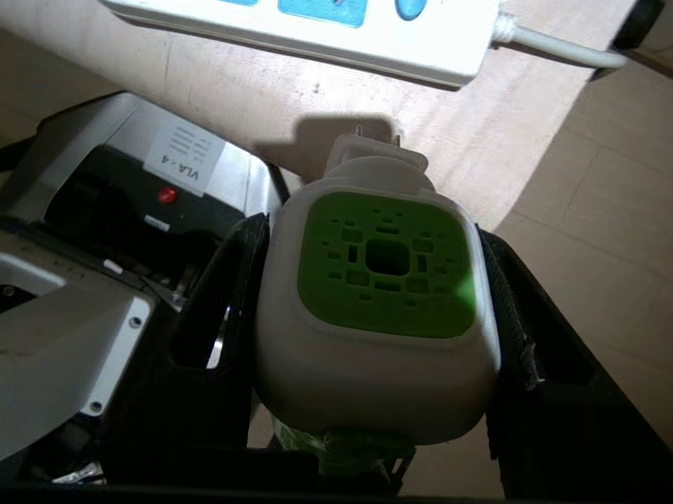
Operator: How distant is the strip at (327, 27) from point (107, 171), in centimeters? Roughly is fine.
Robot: 66 cm
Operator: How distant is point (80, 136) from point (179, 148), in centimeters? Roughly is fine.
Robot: 15 cm
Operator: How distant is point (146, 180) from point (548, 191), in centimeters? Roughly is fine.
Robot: 85 cm
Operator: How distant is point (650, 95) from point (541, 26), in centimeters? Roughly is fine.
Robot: 100 cm
